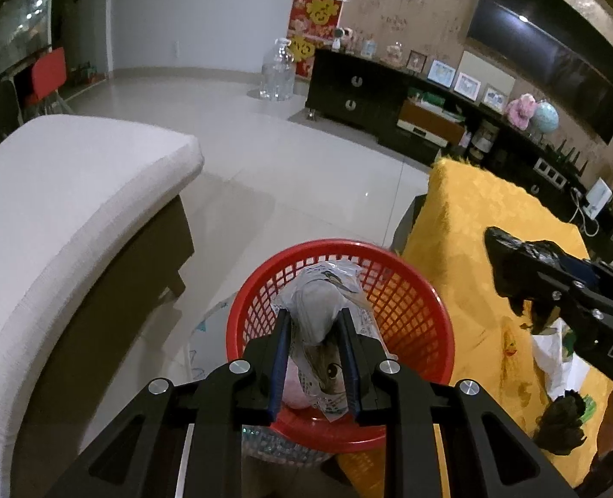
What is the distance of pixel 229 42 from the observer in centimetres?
155.4

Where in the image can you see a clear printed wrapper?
(327,307)

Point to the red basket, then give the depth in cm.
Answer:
[419, 307], 25.9 cm

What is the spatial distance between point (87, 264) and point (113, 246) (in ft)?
0.164

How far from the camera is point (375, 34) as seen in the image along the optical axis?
120.3 cm

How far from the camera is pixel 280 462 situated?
265 mm

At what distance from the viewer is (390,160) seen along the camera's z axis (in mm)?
1233

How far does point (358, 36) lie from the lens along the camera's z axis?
3.417 feet

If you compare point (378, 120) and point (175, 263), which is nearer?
point (175, 263)

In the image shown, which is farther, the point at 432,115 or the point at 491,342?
the point at 432,115

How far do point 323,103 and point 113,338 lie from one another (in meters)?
1.380

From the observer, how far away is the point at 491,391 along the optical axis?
0.201 m

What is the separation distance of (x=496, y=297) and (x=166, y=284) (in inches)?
22.93

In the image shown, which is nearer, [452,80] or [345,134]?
[452,80]

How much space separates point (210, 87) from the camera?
1632 mm

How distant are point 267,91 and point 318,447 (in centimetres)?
184.9

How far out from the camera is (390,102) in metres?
1.151

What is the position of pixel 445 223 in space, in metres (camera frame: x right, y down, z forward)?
(0.212, -0.040, 0.365)

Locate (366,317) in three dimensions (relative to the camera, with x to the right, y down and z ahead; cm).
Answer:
(3.0, 3.4, 12.5)
